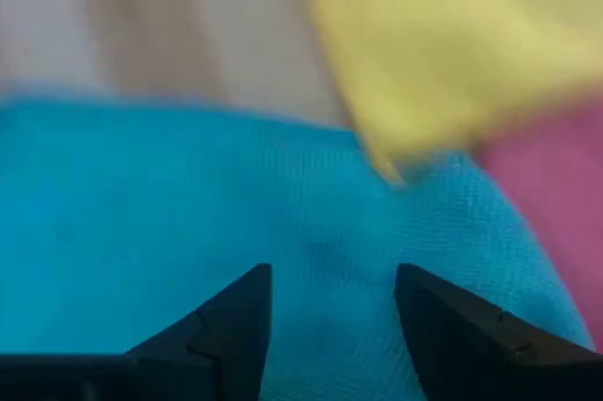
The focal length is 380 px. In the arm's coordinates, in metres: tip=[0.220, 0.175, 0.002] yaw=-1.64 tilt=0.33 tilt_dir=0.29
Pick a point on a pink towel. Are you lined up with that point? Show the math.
Pink towel: pixel (581, 168)
Going straight down, the gripper lands at: (336, 268)
Offset right in the image: about 0.076 m
Offset up in the image: about 0.031 m
Image right, in the arm's axes = (cos(yaw), sin(yaw)) = (cos(-1.64), sin(-1.64)) = (-0.069, -0.998)
Image up, in the arm's axes = (-sin(yaw), cos(yaw)) = (0.998, -0.069)
Move = offset right * image right + offset up * image up = 0.076 * (-0.069, -0.998) + 0.031 * (0.998, -0.069) = (0.026, -0.078) m
Target = tip + move = (0.220, 0.175) + (0.026, -0.078) = (0.246, 0.097) m
Length of the move = sqrt(0.026^2 + (-0.078)^2) = 0.082 m
Lined up (within 0.02 m)? 0.082 >= 0.02, so no
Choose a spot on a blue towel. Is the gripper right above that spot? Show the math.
Blue towel: pixel (159, 194)
Going straight down, the gripper lands at: (336, 268)
Offset right in the image: about -0.060 m
Offset up in the image: about 0.023 m
Image right, in the arm's axes = (cos(yaw), sin(yaw)) = (cos(-1.64), sin(-1.64)) = (-0.069, -0.998)
Image up, in the arm's axes = (-sin(yaw), cos(yaw)) = (0.998, -0.069)
Move = offset right * image right + offset up * image up = -0.060 * (-0.069, -0.998) + 0.023 * (0.998, -0.069) = (0.027, 0.058) m
Target = tip + move = (0.220, 0.175) + (0.027, 0.058) = (0.247, 0.233) m
Length of the move = sqrt(0.027^2 + 0.058^2) = 0.064 m
Lined up (within 0.02 m)? 0.064 >= 0.02, so no
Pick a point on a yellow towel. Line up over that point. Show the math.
Yellow towel: pixel (449, 65)
Going straight down, the gripper lands at: (336, 268)
Offset right in the image: about 0.036 m
Offset up in the image: about 0.066 m
Image right, in the arm's axes = (cos(yaw), sin(yaw)) = (cos(-1.64), sin(-1.64)) = (-0.069, -0.998)
Image up, in the arm's axes = (-sin(yaw), cos(yaw)) = (0.998, -0.069)
Move = offset right * image right + offset up * image up = 0.036 * (-0.069, -0.998) + 0.066 * (0.998, -0.069) = (0.063, -0.040) m
Target = tip + move = (0.220, 0.175) + (0.063, -0.040) = (0.283, 0.135) m
Length of the move = sqrt(0.063^2 + (-0.040)^2) = 0.075 m
Lined up before moving (within 0.02 m)? 0.075 >= 0.02, so no
